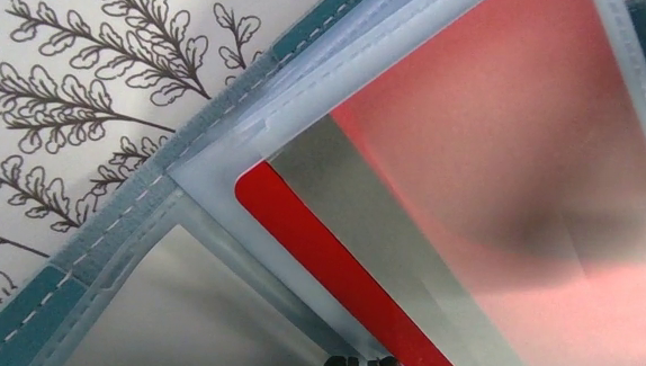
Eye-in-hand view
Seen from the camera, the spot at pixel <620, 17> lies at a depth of 6.3 centimetres.
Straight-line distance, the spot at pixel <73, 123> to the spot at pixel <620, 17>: 7.6 centimetres.
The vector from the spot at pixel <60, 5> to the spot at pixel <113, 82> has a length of 1.1 centimetres.
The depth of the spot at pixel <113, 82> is 7.2 centimetres.
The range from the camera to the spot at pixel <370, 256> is 7.7 centimetres.
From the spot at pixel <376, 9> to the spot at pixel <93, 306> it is 6.0 centimetres.
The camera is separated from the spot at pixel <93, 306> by 7.3 centimetres.
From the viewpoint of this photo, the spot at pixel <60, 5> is 6.8 centimetres away.
